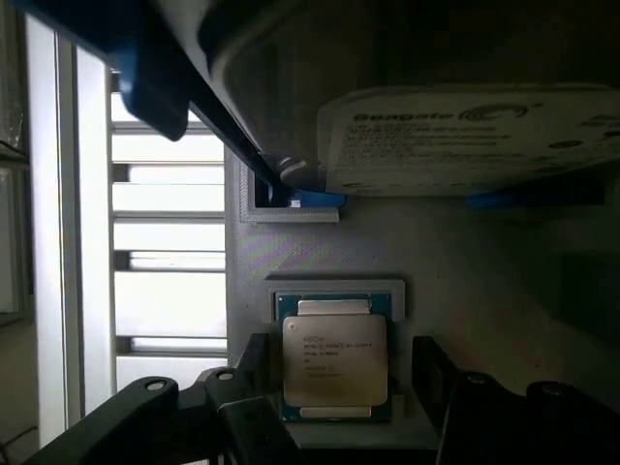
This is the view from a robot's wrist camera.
Prompt: How far away from the viewer does the hard drive seen at column 465, row 137 sit?
Response: In camera coordinates, the hard drive seen at column 465, row 137 has a depth of 2.4 inches.

Prompt: How far from the cpu seen at column 335, row 360 is the spot at pixel column 456, row 283?
Response: The real-world distance between the spot at pixel column 456, row 283 and the cpu seen at column 335, row 360 is approximately 2.4 inches.

Prompt: What is the direct line distance between the hard drive seen at column 465, row 137 and the spot at pixel column 112, row 362?
Response: The direct distance between the hard drive seen at column 465, row 137 and the spot at pixel column 112, row 362 works out to 7.1 inches.

Prompt: How far from the camera would you say the spot at pixel column 68, row 47 is?
Response: In camera coordinates, the spot at pixel column 68, row 47 has a depth of 6.8 inches.

Prompt: How far does the spot at pixel column 246, row 226 sit from the spot at pixel column 68, row 47?
Response: Measured in 3D, the distance from the spot at pixel column 68, row 47 to the spot at pixel column 246, row 226 is 4.6 inches.

